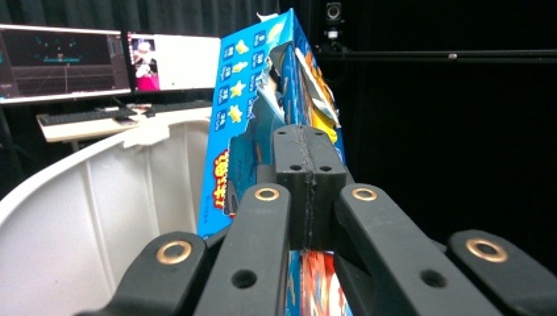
In terms of distance to the camera, which is greater: pixel <464, 77> or pixel <368, 125>?

Pixel <368, 125>

In terms of distance to the camera, which is greater: pixel <494, 90> or pixel <414, 212>?

Pixel <414, 212>

In terms of distance to the camera, which is greater: pixel <173, 55> or pixel <74, 119>?

Pixel <173, 55>

From this vantage point, how far off is pixel <161, 57>? [centimetres]

Approx. 186 cm

Measure how far pixel <414, 212> and pixel <464, 77> are from each other. [centimetres]

Approx. 59 cm

Checking: how far is pixel <173, 55> from pixel <161, 57>? [centimetres]

Approx. 8 cm

